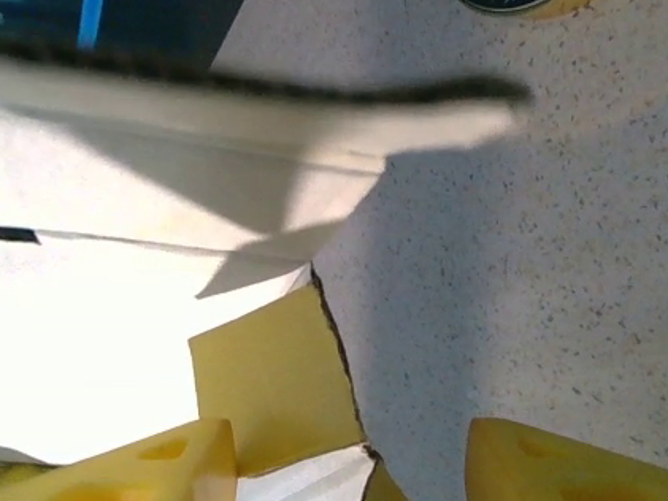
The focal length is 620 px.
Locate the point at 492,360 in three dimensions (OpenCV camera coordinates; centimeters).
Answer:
(8.7, 6.0, 34.2)

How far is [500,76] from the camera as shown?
31.6cm

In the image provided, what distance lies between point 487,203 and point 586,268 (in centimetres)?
7.1

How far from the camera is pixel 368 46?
0.428 m

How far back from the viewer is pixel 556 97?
28.5 centimetres

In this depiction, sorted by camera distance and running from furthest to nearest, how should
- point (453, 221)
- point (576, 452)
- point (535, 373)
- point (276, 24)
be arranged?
point (276, 24)
point (453, 221)
point (535, 373)
point (576, 452)

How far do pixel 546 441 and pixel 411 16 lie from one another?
0.345m

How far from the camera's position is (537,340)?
1.017ft

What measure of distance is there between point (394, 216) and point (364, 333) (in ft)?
0.332

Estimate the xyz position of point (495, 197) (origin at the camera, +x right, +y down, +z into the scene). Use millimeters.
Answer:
(86, -28, 328)

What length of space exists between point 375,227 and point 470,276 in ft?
0.348

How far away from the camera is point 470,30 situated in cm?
33.4

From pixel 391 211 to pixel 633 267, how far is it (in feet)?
0.617

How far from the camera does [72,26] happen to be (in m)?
0.641

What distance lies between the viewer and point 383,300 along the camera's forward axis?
1.439ft

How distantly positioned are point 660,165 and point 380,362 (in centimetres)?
25.6

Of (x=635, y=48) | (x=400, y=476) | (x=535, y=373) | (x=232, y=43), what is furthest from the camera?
(x=232, y=43)

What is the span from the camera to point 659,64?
0.238 m

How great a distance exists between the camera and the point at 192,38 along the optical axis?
698mm

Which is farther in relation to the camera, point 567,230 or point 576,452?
point 567,230

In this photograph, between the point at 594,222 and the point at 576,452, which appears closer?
the point at 576,452

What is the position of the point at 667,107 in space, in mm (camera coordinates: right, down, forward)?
(130, -56, 237)

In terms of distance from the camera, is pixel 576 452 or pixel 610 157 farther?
pixel 610 157
